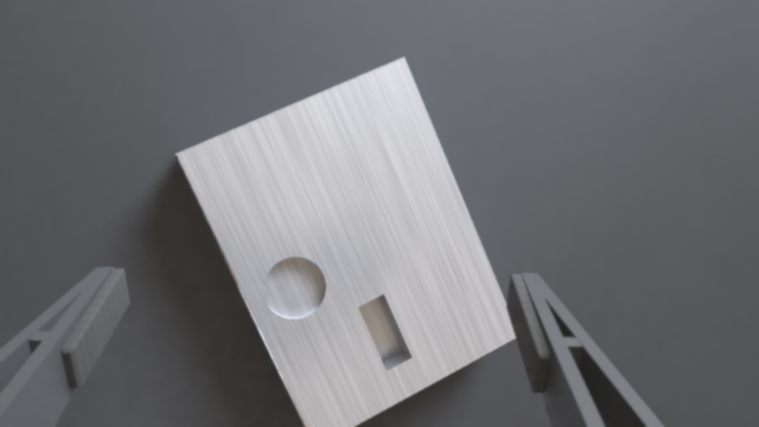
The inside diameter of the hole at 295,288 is 18 millimetres.
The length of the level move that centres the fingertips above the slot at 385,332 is 37 millimetres.
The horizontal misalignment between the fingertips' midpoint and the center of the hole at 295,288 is 9 millimetres.
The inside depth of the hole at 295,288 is 4 millimetres.
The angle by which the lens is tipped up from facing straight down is 15°.
